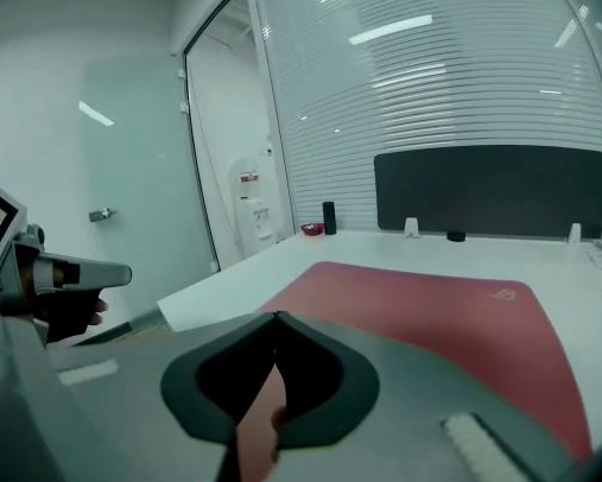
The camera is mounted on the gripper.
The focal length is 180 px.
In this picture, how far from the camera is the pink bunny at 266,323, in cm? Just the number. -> pink bunny not visible
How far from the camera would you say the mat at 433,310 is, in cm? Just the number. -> 23.1
